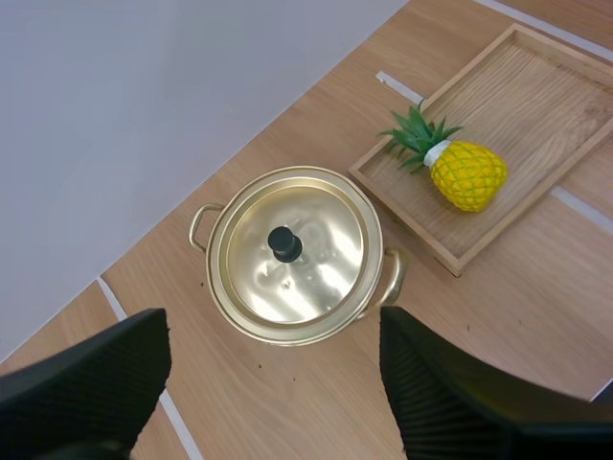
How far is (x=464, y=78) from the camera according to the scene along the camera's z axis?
424mm

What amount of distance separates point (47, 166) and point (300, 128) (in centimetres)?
28.1

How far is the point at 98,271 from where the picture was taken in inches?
19.04

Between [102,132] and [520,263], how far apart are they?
0.425 metres

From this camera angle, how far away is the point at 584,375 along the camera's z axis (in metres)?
0.309

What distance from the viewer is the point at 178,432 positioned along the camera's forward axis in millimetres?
385

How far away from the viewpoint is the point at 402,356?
0.089m

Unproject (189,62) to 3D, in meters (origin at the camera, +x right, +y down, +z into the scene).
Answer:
(-0.125, -0.167, 0.372)

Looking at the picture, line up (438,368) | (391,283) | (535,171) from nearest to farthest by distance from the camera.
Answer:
(438,368), (391,283), (535,171)

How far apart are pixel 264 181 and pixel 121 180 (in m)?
0.171

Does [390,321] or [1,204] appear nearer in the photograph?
[390,321]

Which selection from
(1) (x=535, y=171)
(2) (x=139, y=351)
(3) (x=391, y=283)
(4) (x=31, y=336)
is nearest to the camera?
(2) (x=139, y=351)

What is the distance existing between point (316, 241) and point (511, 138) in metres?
0.240

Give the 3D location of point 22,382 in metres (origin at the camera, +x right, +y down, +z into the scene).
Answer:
(-0.052, 0.028, 0.067)

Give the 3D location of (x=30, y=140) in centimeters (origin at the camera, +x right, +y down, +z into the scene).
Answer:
(-24.9, -7.8, 32.5)

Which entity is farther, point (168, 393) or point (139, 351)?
point (168, 393)

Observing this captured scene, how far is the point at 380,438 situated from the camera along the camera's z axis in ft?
1.094

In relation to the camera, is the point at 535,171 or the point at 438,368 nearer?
the point at 438,368

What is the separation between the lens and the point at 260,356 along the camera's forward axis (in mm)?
392

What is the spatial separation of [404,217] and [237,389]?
24.8 cm

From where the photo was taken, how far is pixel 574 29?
1.405ft

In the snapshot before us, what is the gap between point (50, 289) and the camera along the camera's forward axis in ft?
1.484

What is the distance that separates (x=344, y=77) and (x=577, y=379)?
0.421 m
